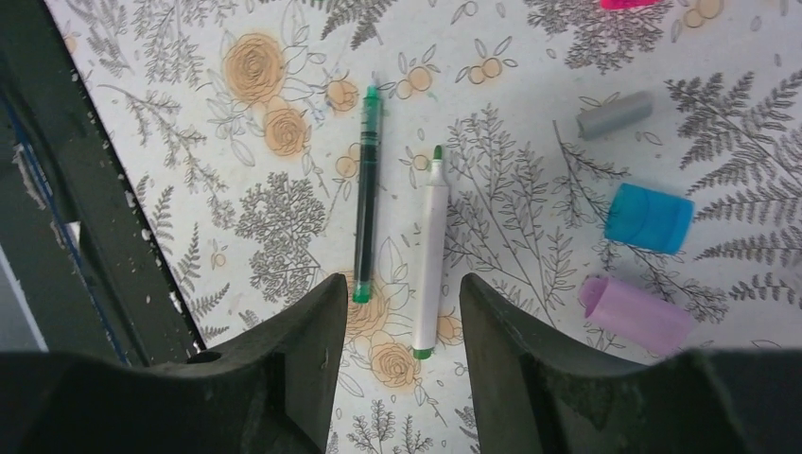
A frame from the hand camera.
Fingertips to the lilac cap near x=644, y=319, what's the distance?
About 11.5 centimeters from the lilac cap near x=644, y=319.
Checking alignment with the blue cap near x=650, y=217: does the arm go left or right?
Right!
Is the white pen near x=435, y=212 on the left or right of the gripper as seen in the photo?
Should be right.
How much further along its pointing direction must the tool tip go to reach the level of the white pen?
The white pen is 6.3 centimeters ahead.
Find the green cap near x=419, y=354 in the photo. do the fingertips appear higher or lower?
In the photo, the fingertips appear higher than the green cap near x=419, y=354.
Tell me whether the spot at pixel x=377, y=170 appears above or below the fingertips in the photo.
The spot at pixel x=377, y=170 appears above the fingertips in the photo.
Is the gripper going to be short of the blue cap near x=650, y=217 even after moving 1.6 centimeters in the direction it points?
Yes.
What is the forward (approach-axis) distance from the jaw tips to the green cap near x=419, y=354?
About 0.9 centimeters.
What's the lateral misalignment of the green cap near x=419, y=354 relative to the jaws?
Close to 0.9 centimeters right.
